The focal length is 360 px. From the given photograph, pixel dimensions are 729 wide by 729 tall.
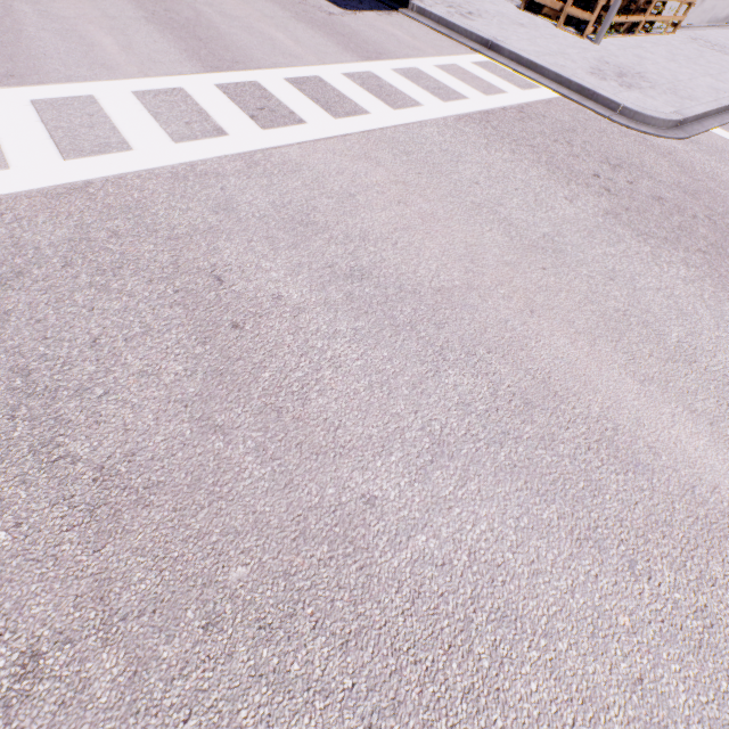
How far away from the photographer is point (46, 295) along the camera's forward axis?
135 inches

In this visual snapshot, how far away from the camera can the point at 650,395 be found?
3.82 meters

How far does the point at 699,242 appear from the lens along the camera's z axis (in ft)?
19.3

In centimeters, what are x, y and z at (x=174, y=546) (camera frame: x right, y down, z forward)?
(-127, 121, 243)

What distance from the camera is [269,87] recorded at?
693 centimetres

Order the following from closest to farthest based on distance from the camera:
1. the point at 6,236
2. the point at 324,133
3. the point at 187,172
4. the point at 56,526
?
the point at 56,526 → the point at 6,236 → the point at 187,172 → the point at 324,133

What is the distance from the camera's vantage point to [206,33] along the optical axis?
8.10m

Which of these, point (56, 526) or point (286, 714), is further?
point (56, 526)

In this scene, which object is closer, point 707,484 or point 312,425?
point 312,425

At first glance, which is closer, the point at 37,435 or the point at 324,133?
the point at 37,435

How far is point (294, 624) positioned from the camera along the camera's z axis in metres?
2.28

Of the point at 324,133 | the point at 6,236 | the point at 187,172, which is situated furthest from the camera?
the point at 324,133

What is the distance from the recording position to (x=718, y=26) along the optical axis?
779 inches

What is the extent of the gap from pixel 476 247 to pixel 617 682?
174 inches

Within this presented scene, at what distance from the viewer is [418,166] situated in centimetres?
597

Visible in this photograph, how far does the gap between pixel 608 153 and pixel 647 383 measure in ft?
20.1

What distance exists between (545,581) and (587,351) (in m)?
2.52

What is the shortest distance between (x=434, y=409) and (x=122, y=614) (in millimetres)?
2628

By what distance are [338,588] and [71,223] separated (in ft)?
15.2

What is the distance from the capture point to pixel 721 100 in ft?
33.2

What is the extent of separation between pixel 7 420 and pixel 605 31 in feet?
58.4

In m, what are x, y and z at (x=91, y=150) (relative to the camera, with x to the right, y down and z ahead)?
(-3.66, -2.87, 4.89)

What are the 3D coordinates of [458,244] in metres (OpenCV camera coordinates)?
(1.26, -1.61, 4.88)
